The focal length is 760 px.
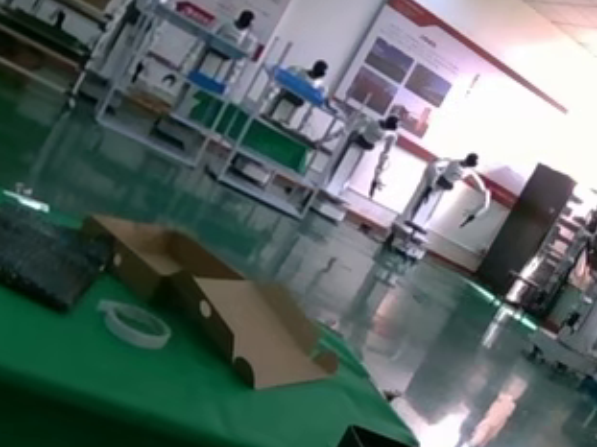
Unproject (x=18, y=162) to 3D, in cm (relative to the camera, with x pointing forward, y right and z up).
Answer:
(448.0, -157.4, 35.1)

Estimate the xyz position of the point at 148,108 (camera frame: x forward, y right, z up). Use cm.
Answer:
(689.8, -131.3, 102.9)

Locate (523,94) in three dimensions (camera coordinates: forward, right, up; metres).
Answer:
(8.384, 2.577, 1.477)

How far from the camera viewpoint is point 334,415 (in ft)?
3.650

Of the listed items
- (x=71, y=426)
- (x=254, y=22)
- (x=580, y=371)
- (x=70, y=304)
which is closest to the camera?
(x=71, y=426)

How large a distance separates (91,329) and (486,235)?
25.598 feet

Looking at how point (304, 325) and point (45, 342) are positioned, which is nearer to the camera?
point (45, 342)

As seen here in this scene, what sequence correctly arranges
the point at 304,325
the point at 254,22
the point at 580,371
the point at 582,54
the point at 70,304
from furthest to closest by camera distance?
the point at 582,54 → the point at 254,22 → the point at 580,371 → the point at 304,325 → the point at 70,304

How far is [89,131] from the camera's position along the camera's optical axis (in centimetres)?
607.7

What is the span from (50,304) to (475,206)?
762.8cm

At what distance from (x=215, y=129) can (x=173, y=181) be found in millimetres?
1124

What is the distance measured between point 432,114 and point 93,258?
288.71 inches

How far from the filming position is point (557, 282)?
23.854 feet

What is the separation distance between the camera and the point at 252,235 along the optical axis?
562.2 centimetres

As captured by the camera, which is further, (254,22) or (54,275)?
(254,22)

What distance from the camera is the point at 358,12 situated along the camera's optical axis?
790.2 centimetres

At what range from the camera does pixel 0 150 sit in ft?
14.787

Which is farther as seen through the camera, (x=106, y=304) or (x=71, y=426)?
(x=106, y=304)

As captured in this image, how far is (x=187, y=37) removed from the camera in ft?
23.487

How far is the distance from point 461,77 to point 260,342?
750.7 cm

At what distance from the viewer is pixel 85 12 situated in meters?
6.556

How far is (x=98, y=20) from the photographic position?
662.4 cm

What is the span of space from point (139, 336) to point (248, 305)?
0.265 m
